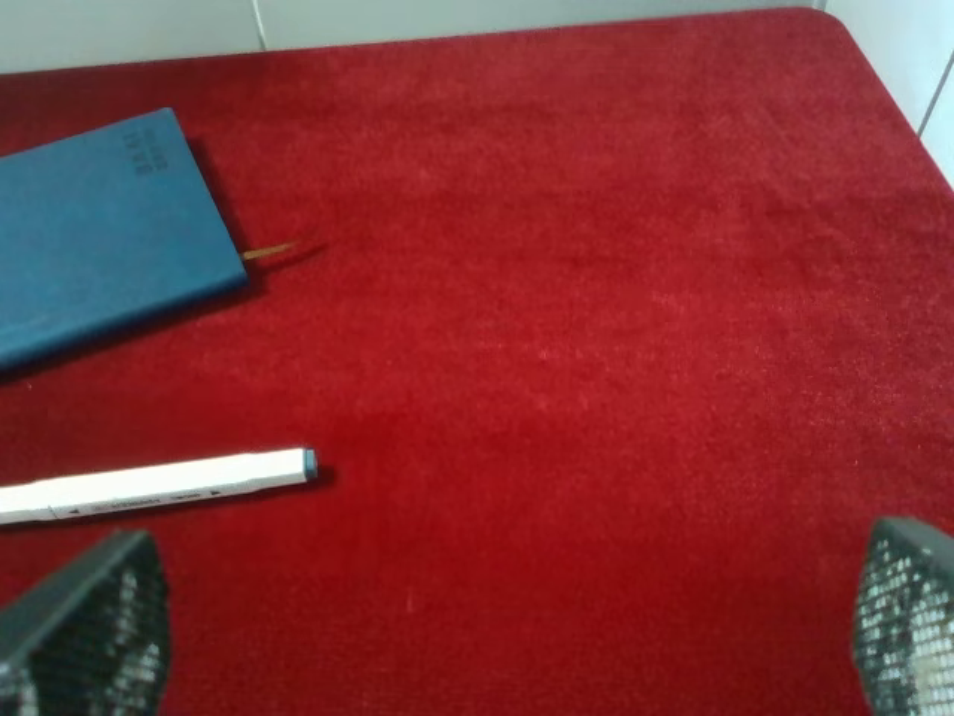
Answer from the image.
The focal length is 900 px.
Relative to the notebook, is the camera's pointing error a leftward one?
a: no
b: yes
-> a
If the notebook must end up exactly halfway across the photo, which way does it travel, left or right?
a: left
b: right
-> b
